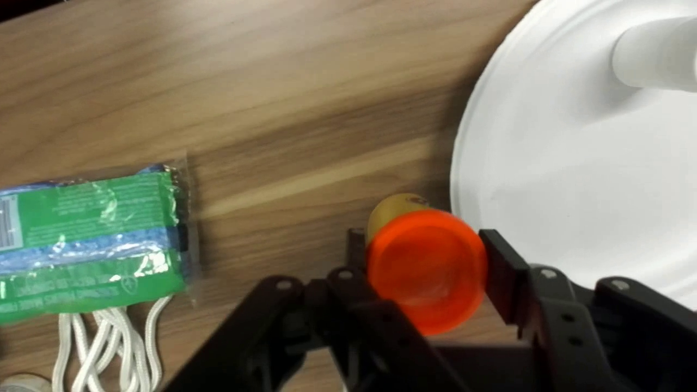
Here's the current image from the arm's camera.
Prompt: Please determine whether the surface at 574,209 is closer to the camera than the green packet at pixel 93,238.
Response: No.

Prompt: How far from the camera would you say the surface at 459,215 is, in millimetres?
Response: Roughly 225mm.

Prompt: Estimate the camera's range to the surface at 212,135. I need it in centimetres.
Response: Roughly 22.5cm.

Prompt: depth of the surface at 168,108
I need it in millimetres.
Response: Roughly 219mm.

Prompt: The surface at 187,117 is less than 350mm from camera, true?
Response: Yes.

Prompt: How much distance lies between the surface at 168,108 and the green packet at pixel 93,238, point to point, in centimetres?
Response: Roughly 7.9cm.

